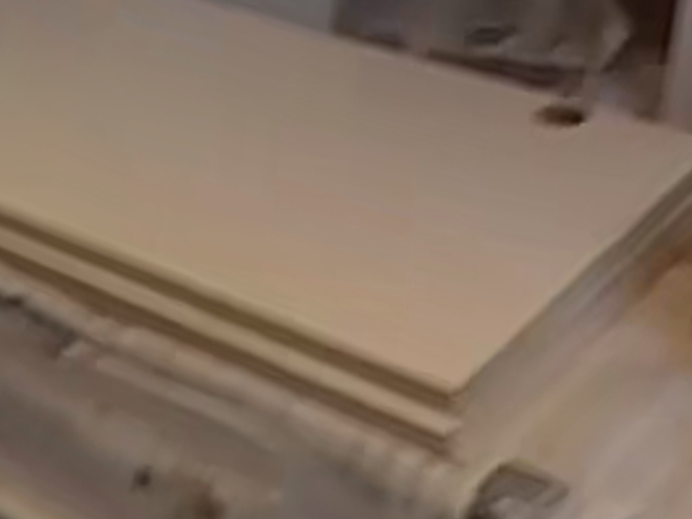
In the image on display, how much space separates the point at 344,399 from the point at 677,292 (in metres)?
0.195

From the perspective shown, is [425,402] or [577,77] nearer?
[425,402]

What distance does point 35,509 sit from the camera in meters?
0.996

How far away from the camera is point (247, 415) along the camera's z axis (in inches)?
33.03

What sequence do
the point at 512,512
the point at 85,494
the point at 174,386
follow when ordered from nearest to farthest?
the point at 512,512, the point at 174,386, the point at 85,494

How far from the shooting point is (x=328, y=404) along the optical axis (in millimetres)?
799

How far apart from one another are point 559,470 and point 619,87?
14.95 inches

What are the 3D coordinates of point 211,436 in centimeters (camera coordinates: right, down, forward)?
(-7.4, 9.7, 85.9)

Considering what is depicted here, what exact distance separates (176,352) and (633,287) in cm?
25.2

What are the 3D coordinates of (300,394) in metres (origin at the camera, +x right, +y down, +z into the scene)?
(-0.024, 0.070, 0.813)

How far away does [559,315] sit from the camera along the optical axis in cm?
82.1

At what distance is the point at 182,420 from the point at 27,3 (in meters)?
0.415

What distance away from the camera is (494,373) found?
78.8 cm

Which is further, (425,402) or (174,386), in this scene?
(174,386)

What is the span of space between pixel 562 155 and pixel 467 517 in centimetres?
30.0

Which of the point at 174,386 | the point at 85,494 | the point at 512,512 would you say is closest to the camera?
the point at 512,512

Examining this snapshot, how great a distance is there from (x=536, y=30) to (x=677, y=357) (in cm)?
38.1

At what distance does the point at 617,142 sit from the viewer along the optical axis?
0.948 meters

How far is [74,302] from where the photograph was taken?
0.890 m

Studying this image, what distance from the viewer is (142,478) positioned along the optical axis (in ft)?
2.980

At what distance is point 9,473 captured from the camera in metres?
1.004

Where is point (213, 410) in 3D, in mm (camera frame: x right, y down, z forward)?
(-72, 82, 852)

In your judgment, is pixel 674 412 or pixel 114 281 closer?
pixel 674 412
